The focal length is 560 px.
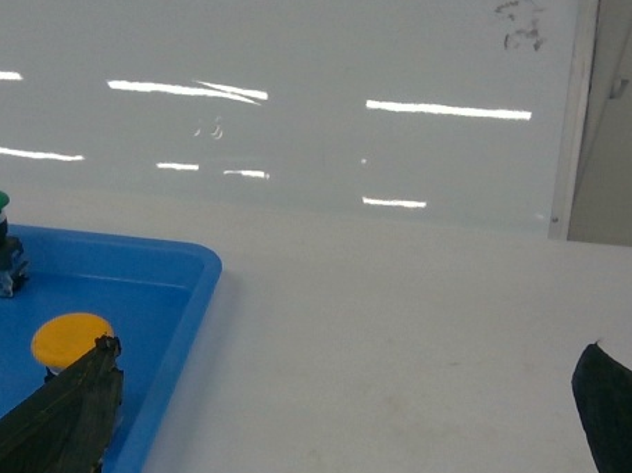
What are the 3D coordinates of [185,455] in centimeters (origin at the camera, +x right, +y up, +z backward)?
(-7.4, -12.4, -31.0)

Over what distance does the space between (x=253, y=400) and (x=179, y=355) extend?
5.6cm

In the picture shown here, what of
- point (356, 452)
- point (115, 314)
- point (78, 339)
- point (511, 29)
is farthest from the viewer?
point (511, 29)

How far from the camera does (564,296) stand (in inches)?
19.00

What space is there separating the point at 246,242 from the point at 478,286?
0.21 metres

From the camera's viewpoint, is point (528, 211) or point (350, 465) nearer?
point (350, 465)

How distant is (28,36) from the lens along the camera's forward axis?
0.59 metres

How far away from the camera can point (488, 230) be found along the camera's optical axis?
1.903 ft

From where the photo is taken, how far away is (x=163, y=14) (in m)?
0.58

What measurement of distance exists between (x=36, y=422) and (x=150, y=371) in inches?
11.85

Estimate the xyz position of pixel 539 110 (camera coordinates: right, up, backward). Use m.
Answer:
(0.230, 0.131, -0.579)

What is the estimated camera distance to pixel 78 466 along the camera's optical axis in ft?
0.27

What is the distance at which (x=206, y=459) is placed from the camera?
309 millimetres

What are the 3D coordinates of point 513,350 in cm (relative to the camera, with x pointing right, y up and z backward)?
(14.6, -8.4, -41.5)

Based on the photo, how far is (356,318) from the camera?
1.414ft

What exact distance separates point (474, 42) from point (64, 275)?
452 mm

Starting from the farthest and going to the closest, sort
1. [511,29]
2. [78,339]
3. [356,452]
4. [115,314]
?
1. [511,29]
2. [115,314]
3. [356,452]
4. [78,339]

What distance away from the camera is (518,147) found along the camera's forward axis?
0.58m

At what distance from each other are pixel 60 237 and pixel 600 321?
440mm

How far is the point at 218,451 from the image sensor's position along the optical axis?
0.31 meters

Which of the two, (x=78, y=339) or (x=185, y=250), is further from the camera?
(x=185, y=250)
